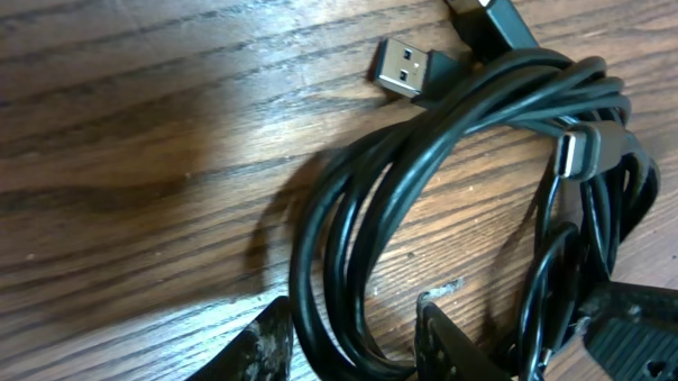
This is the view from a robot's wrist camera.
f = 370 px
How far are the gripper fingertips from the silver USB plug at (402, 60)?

6.9 cm

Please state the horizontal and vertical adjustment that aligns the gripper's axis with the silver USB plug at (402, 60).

right: 1.2 cm, up: 6.0 cm

